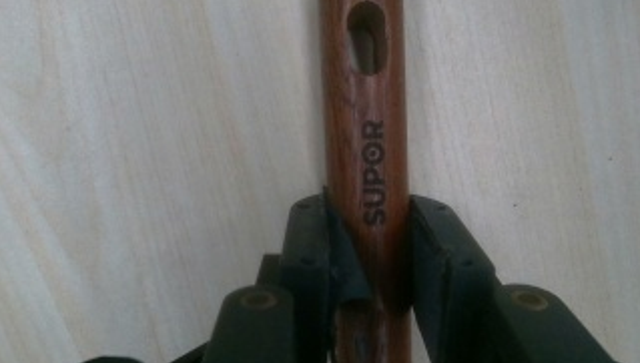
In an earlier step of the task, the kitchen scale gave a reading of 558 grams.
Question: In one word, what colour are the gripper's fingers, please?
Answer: Black

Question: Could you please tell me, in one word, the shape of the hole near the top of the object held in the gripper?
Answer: Oval

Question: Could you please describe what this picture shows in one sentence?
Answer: A dark gripper is holding a reddish-brown wooden handle marked "SUPOR" above a pale surface with a wood-grain look.

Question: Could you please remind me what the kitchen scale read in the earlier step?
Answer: The kitchen scale read 558 grams.

Question: Which sits closer to the camera, the point at (558, 89) or the reddish-brown wooden handle near (364, 111), in this frame?
Answer: reddish-brown wooden handle near (364, 111)

Question: Depth-wise, the point at (466, 315) or the point at (27, 195): which comes first?
Answer: point at (466, 315)

Question: how far between the point at (440, 131) and the point at (27, 195)
In inches, please. Just the number.
Answer: 4.3

